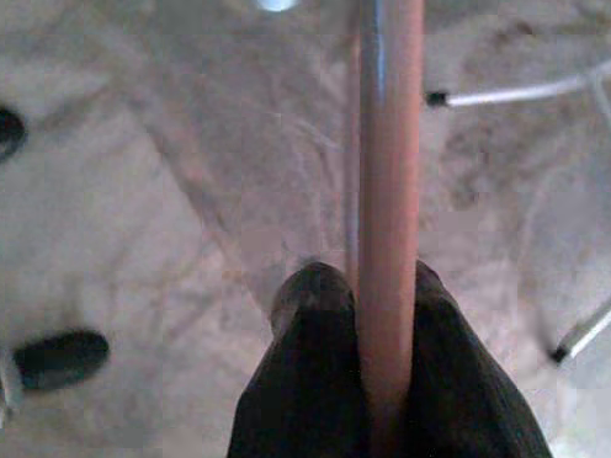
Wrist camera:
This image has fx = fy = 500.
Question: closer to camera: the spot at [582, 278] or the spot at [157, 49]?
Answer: The spot at [157, 49].

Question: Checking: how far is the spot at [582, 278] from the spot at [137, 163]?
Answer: About 77.2 cm.

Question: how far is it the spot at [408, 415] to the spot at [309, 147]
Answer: About 73.2 cm.

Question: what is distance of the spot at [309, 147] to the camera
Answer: About 77.9 cm.

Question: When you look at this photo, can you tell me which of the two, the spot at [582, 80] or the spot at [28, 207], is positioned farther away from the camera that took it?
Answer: The spot at [582, 80].

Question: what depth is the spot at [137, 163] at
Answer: About 71.7 cm.

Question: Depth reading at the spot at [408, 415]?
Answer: About 6.3 cm.

